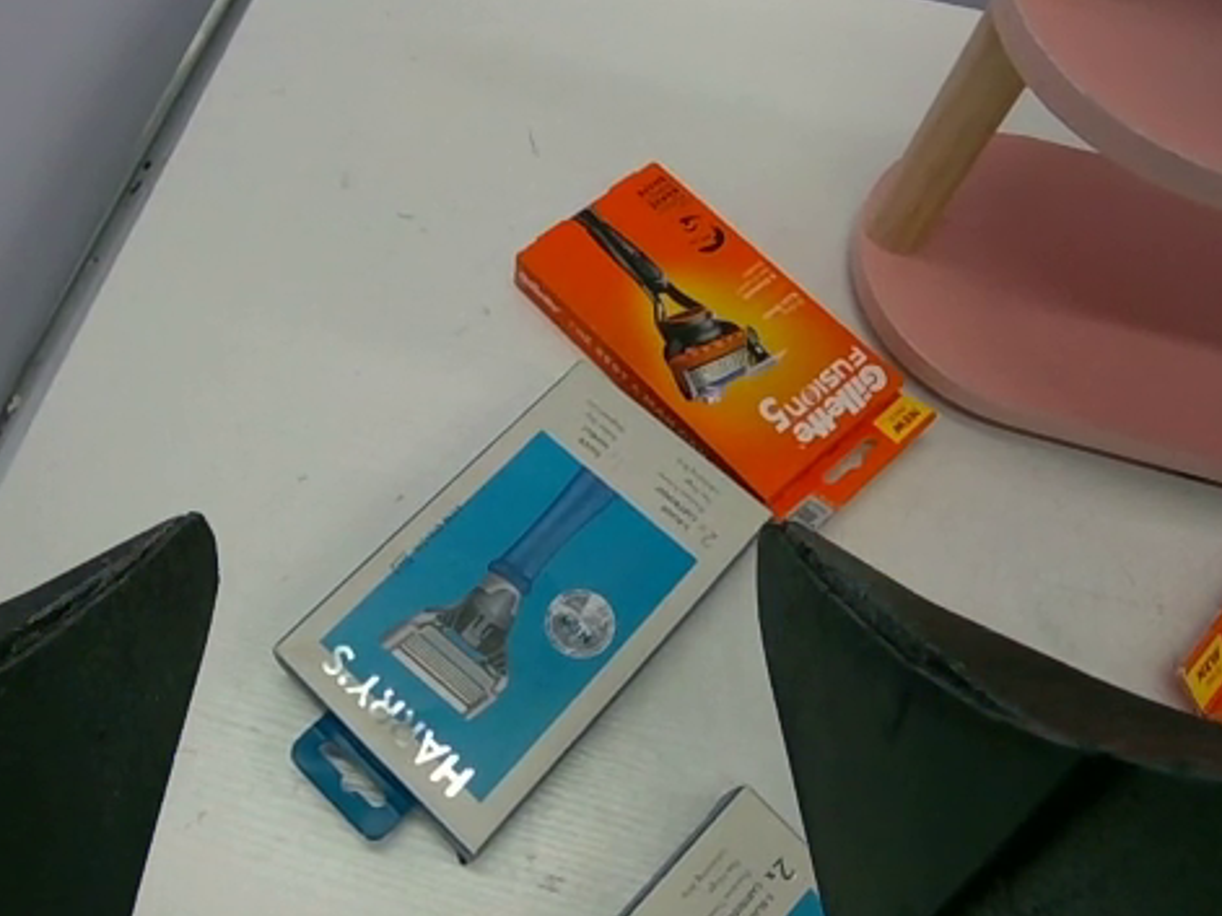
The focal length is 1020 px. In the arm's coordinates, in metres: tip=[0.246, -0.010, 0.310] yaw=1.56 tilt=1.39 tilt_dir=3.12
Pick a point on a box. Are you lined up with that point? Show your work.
Box: at (468, 652)
Spot straight below the gripper: (478, 805)
Gap right in the picture ~ -0.006 m
Gap up in the picture ~ 0.058 m
Picture right, in the arm's axes = (cos(yaw), sin(yaw)) = (cos(1.56), sin(1.56)) = (0.011, 1.000)
Picture up, in the arm's axes = (-sin(yaw), cos(yaw)) = (-1.000, 0.011)
Move = gap right * picture right + gap up * picture up = -0.006 * (0.011, 1.000) + 0.058 * (-1.000, 0.011) = (-0.058, -0.005) m
New position = tip + move = (0.246, -0.010) + (-0.058, -0.005) = (0.188, -0.015) m
Distance to move = sqrt((-0.058)**2 + (-0.005)**2) = 0.058 m
Lined up (within 0.02 m)? 0.058 >= 0.02, so no
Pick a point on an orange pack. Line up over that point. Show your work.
Orange pack: at (670, 302)
Spot straight below the gripper: (478, 805)
Gap right in the picture ~ 0.086 m
Gap up in the picture ~ 0.236 m
Picture right, in the arm's axes = (cos(yaw), sin(yaw)) = (cos(1.56), sin(1.56)) = (0.011, 1.000)
Picture up, in the arm's axes = (-sin(yaw), cos(yaw)) = (-1.000, 0.011)
Move = gap right * picture right + gap up * picture up = 0.086 * (0.011, 1.000) + 0.236 * (-1.000, 0.011) = (-0.235, 0.089) m
New position = tip + move = (0.246, -0.010) + (-0.235, 0.089) = (0.011, 0.079) m
Distance to move = sqrt((-0.235)**2 + 0.089**2) = 0.251 m
Lined up already (within 0.02 m)? 0.251 >= 0.02, so no
